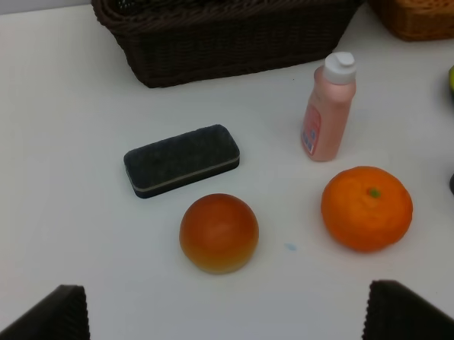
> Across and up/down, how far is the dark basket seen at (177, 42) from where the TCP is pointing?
3.7 centimetres to the left and 2.8 centimetres up
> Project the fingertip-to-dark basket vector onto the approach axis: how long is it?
36.5 centimetres
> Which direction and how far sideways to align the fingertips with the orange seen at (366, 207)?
11.3 centimetres to the right
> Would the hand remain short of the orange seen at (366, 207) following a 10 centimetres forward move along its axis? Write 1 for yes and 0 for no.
1
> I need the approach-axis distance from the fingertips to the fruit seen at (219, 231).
19.5 centimetres
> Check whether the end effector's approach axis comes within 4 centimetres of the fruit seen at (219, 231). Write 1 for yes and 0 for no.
0
